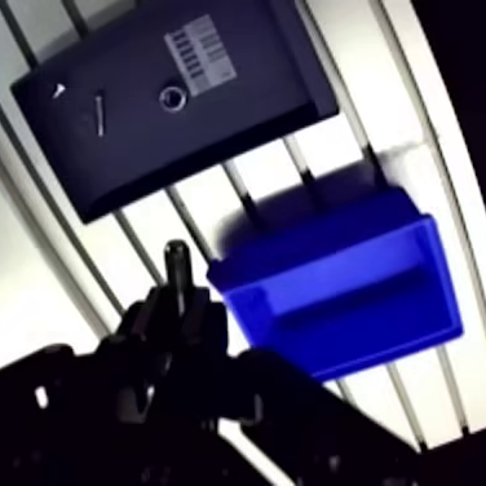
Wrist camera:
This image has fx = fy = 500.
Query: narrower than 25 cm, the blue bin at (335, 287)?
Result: yes
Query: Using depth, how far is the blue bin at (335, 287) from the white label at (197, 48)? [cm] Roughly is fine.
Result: 22
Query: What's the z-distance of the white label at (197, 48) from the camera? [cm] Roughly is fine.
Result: 32
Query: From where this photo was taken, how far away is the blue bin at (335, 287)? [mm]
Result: 412
